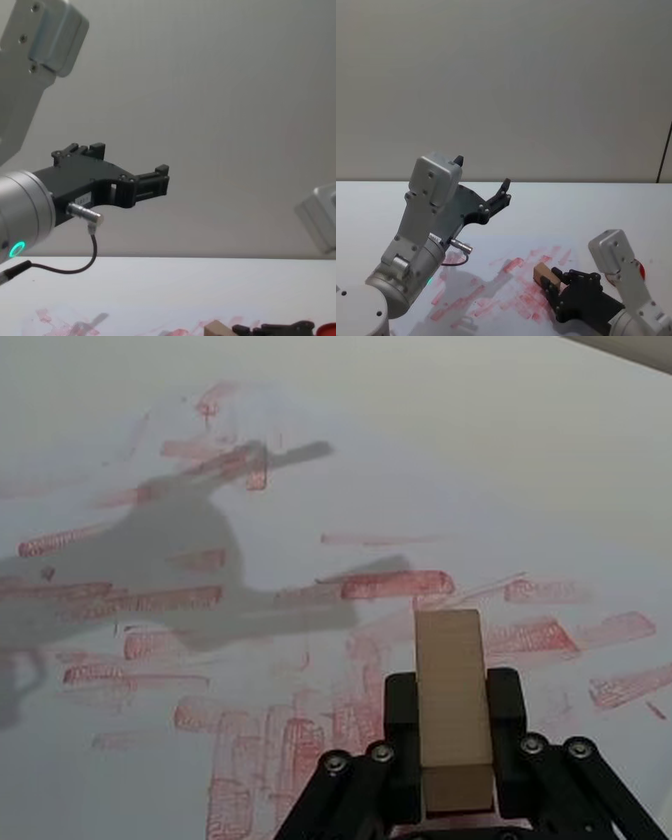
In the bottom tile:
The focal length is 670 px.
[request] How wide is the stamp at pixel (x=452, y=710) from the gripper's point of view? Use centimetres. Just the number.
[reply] 1.7
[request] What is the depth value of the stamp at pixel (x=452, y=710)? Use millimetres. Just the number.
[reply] 158
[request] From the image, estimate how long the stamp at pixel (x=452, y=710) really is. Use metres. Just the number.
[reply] 0.049
